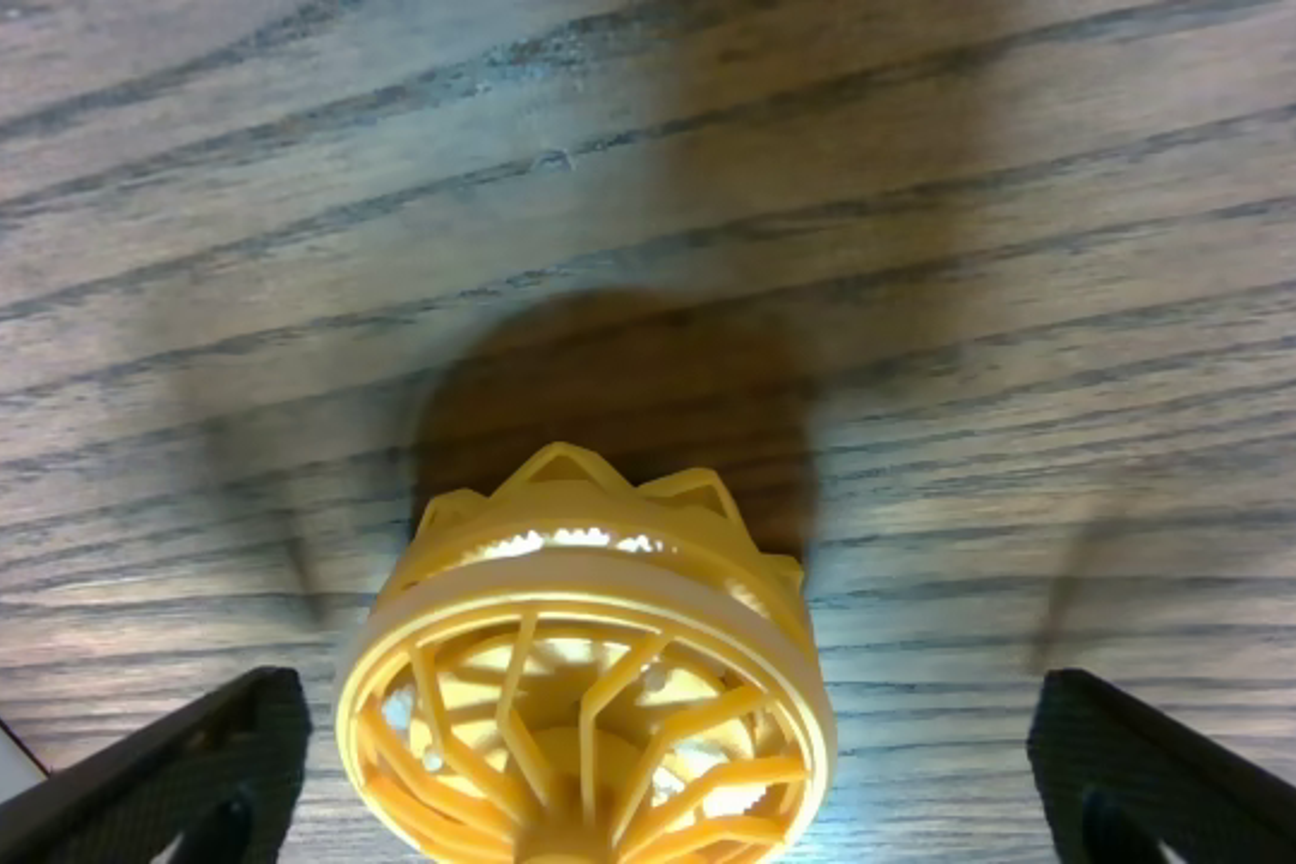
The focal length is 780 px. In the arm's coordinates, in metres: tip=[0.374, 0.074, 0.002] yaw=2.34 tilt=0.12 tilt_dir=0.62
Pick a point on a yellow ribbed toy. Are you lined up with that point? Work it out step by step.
Yellow ribbed toy: pixel (589, 661)
Where the gripper would land: (658, 654)
Offset right in the picture ≈ -0.005 m
Offset up in the picture ≈ 0.025 m
Picture right, in the arm's axes = (cos(yaw), sin(yaw)) = (cos(2.34), sin(2.34)) = (-0.696, 0.718)
Picture up, in the arm's axes = (-sin(yaw), cos(yaw)) = (-0.718, -0.696)
Move = offset right × picture right + offset up × picture up = -0.005 × (-0.696, 0.718) + 0.025 × (-0.718, -0.696) = (-0.014, -0.021) m
Target = tip + move = (0.374, 0.074) + (-0.014, -0.021) = (0.360, 0.053) m
Length of the move = √((-0.014)² + (-0.021)²) = 0.025 m
Lined up (within 0.02 m)? 0.025 ≥ 0.02, so no
